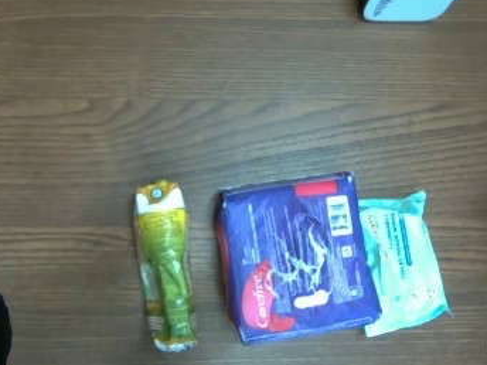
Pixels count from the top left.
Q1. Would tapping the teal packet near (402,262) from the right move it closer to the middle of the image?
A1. yes

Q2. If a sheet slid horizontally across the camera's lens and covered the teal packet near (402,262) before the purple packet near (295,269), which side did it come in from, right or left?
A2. right

